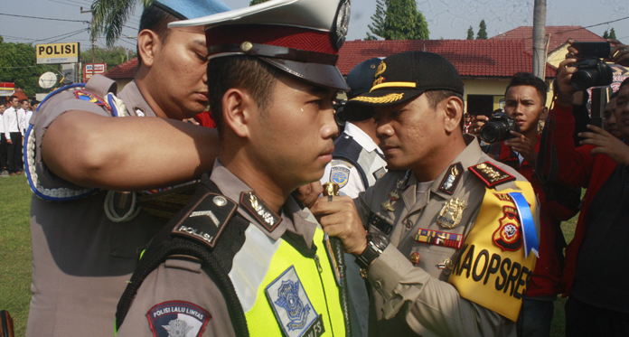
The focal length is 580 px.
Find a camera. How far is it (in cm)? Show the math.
Position in the image: (591, 74)
Opposite edges: (570, 80), (612, 70)
Size in pixels = √((612 − 570)² + (80 − 70)²) = 43 px
True size ≈ 10.9 cm
Depth = focal length × true size ÷ size in pixels = 580 × 10.9 ÷ 43 = 147.0 cm
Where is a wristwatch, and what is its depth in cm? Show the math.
Position in the image: (371, 252)
Opposite edges: (361, 276), (380, 235)
Size in pixels = √((380 − 361)² + (276 − 235)²) = 45 px
True size ≈ 8.3 cm
Depth = focal length × true size ÷ size in pixels = 580 × 8.3 ÷ 45 = 107.0 cm
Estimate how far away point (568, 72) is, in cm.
148.3
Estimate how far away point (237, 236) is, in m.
0.786
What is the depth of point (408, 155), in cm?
121.7
